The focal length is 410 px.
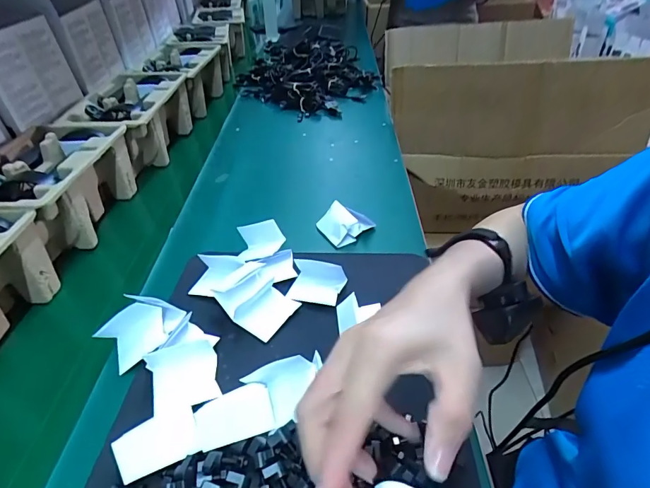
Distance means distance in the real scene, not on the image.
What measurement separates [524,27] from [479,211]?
0.56m

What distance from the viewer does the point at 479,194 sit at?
0.86 metres

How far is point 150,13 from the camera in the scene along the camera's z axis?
93.8 cm

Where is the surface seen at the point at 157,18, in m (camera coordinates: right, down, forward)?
(-0.396, -0.535, 0.974)

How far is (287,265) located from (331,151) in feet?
1.06

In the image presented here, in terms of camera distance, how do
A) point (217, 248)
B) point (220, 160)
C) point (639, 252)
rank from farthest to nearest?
point (220, 160), point (217, 248), point (639, 252)

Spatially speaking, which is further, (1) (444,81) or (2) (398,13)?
(2) (398,13)

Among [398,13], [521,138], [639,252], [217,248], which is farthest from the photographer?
[398,13]

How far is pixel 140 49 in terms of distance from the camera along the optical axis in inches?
34.89

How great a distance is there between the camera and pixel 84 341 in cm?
53.2

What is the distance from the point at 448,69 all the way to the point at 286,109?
34.1 centimetres

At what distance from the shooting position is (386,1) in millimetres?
1305

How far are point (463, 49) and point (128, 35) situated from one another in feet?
2.58

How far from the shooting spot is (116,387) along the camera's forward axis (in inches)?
15.58

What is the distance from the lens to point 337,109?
859 mm

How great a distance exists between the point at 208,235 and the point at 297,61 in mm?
552

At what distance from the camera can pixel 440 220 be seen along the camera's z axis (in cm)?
93.4

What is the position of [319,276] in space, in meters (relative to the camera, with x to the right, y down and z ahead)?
(-0.006, 0.037, 0.478)

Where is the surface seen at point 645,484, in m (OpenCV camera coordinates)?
(0.173, 0.130, 0.222)

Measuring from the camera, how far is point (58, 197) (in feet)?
1.57

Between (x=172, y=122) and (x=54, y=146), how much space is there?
0.24 m

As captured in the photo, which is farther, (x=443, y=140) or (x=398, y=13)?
(x=398, y=13)

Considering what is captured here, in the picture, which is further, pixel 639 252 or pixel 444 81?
pixel 444 81
